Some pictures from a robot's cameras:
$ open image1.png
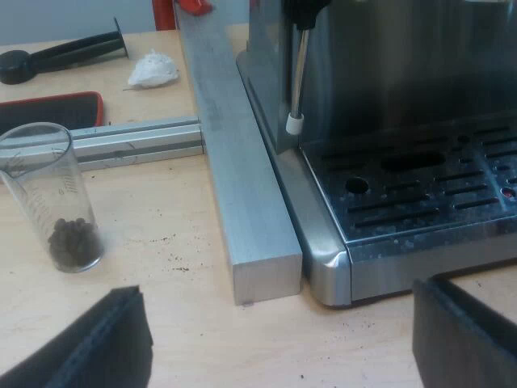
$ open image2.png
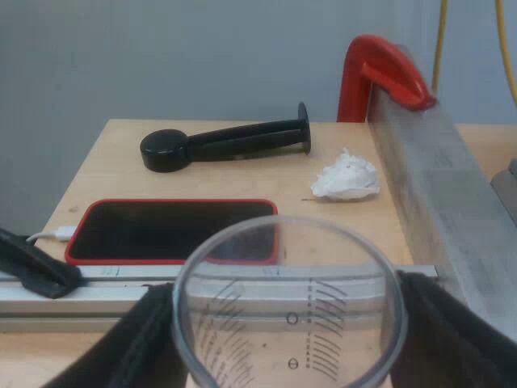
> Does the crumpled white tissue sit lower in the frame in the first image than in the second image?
No
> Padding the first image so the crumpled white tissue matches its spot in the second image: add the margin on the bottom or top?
Top
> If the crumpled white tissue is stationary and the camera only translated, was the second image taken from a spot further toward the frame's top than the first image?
Yes
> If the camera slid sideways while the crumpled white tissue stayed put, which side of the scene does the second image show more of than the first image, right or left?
Left
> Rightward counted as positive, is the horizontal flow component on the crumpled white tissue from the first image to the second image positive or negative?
Positive
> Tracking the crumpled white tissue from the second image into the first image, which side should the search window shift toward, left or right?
Left
